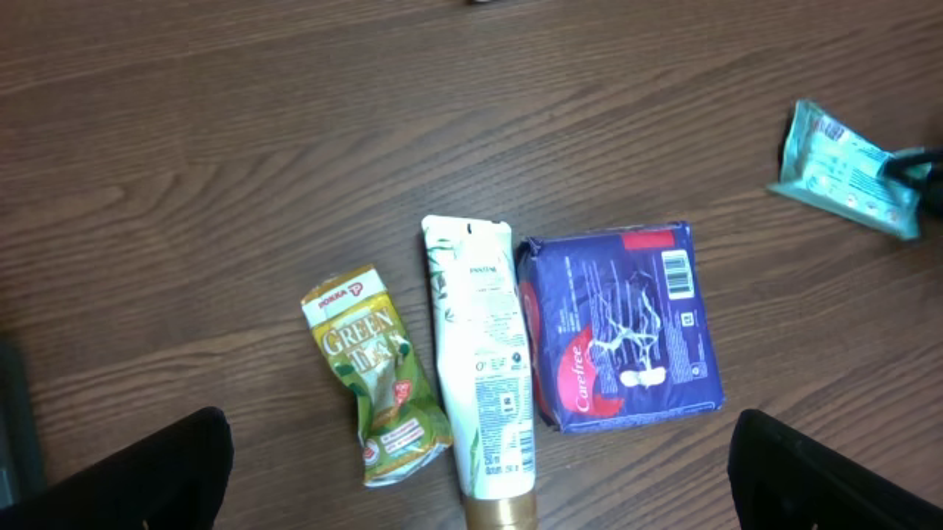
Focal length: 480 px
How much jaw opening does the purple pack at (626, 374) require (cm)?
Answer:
around 11.8 cm
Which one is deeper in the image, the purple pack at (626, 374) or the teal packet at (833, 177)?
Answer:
the teal packet
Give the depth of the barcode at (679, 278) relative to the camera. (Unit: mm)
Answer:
around 319 mm
